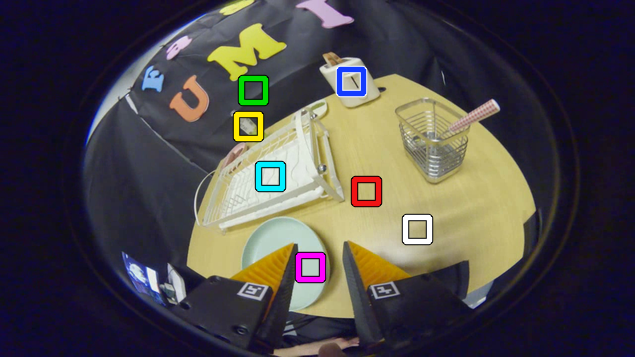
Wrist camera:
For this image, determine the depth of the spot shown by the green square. 60.7cm
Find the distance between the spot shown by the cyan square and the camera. 40.6cm
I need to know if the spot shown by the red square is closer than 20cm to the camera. No
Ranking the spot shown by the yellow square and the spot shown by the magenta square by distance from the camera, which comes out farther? The spot shown by the yellow square
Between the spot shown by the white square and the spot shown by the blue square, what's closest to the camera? The spot shown by the white square
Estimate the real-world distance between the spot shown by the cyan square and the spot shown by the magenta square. 28.8cm
